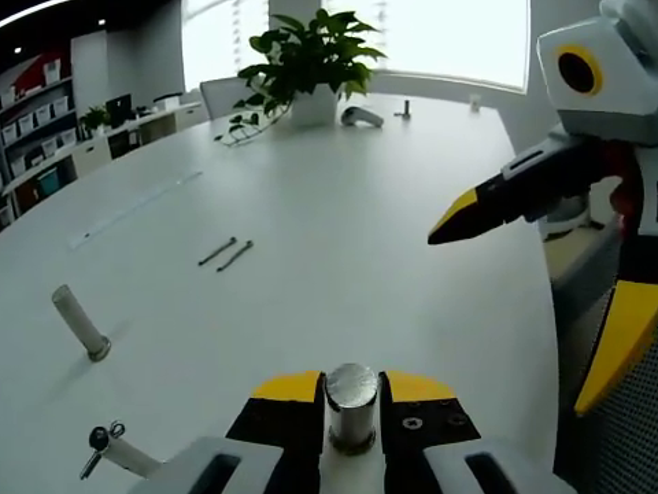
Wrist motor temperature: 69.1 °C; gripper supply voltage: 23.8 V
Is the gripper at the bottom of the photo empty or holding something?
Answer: The gripper is holding a metallic cylindrical object.
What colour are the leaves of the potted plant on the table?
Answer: Green
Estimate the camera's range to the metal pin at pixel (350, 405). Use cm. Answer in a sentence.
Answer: Relative to the camera, the metal pin at pixel (350, 405) sits at a depth of 9.2 centimetres.
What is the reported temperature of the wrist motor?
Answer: The reported wrist motor temperature is 69.1 °C.
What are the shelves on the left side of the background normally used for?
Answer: Shelves are normally used for storing and organising items.
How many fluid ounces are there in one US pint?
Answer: 16 US fluid ounces
